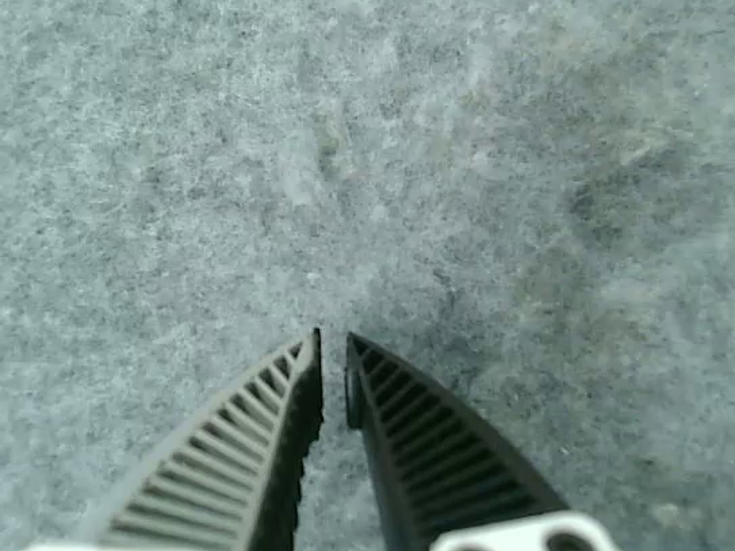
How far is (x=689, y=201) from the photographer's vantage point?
149 mm

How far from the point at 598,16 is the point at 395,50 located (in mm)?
55

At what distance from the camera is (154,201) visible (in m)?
0.154

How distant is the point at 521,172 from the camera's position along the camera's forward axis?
15.2 cm

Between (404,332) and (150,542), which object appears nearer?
(150,542)

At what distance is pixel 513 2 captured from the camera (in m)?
0.163

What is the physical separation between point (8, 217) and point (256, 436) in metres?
0.096

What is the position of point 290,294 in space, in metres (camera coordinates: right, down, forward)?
(-0.018, 0.005, 0.147)

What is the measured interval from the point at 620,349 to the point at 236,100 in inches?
4.47

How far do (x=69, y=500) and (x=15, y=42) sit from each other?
0.118 m

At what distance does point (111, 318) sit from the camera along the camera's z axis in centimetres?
14.7

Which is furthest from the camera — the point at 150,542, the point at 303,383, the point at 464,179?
the point at 464,179

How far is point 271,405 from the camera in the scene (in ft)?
0.365

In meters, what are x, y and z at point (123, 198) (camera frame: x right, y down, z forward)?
(-0.060, -0.019, 0.154)

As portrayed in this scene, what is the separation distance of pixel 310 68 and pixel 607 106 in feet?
0.253

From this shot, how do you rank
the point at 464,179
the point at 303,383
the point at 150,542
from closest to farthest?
the point at 150,542, the point at 303,383, the point at 464,179

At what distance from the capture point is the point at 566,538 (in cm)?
7.4

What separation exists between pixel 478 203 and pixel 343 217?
0.034m

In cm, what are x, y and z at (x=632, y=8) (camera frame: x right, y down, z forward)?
(7.1, -7.1, 16.2)

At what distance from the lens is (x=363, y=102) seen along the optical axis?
0.158 metres

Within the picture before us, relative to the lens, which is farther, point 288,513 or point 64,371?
point 64,371

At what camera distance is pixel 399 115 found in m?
0.157
